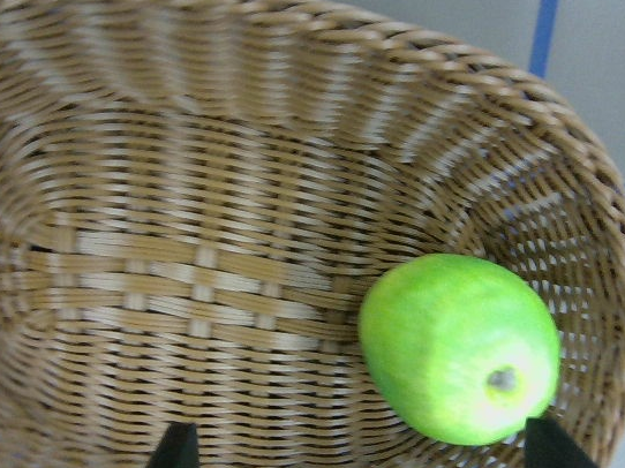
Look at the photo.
The apple at column 461, row 349 or the surface at column 295, row 220: which one is farther away from the camera?
=> The surface at column 295, row 220
Would you say the surface at column 293, row 119 sits under 38 centimetres away from the camera?
=> Yes
Along the viewing direction, how far away is the basket floor at column 178, row 253? Roughly is fine. Spell it out.
=> Twenty-five centimetres
The surface at column 549, row 51 and the surface at column 180, row 6: which is further from the camera?
=> The surface at column 549, row 51
